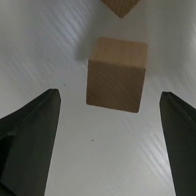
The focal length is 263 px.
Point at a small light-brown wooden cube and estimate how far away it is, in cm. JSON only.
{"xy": [115, 74], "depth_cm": 13.6}
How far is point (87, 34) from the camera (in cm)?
15.9
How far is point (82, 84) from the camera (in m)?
0.18
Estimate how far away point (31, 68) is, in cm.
17.6
